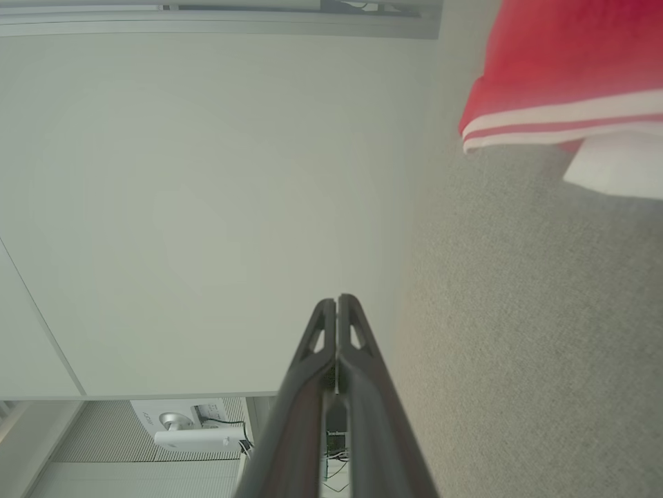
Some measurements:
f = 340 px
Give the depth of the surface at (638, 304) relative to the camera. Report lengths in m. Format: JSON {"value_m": 0.135}
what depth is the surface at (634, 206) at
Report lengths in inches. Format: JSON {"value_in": 5.5}
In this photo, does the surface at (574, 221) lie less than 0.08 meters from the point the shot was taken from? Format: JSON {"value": false}
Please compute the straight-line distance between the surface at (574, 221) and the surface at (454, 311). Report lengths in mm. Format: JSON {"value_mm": 140}
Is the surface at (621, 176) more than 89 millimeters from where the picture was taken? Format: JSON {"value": true}
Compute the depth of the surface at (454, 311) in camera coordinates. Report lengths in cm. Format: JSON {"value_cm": 29.0}
